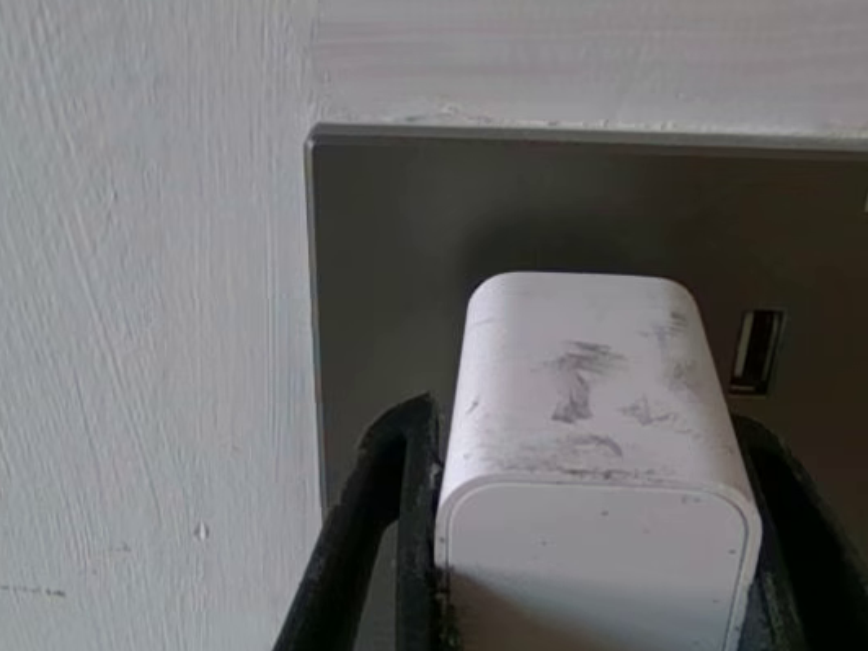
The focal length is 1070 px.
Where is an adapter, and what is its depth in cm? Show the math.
Location: (596, 568)
Edge pixels: (445, 569), (747, 589)
Apparent size = sqrt((747 - 445)**2 + (589 - 569)**2) = 303 px
Real size ~ 2.9 cm
Distance = focal length * real size / apparent size = 1070 * 2.9 / 303 = 10.2 cm
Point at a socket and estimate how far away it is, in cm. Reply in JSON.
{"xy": [839, 287], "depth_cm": 14.3}
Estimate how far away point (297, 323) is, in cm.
15.3
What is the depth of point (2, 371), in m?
0.156
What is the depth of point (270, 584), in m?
0.177
